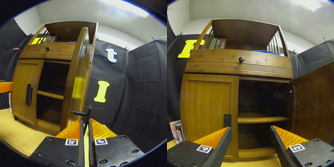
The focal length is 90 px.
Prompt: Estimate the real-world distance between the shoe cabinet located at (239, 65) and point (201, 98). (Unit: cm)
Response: around 24.7 cm

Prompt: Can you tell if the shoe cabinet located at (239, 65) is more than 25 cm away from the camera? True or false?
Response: true

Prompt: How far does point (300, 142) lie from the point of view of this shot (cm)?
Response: around 7.4 cm

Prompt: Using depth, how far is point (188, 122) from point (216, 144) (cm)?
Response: around 35.1 cm

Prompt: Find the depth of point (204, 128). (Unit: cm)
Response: around 31.4 cm

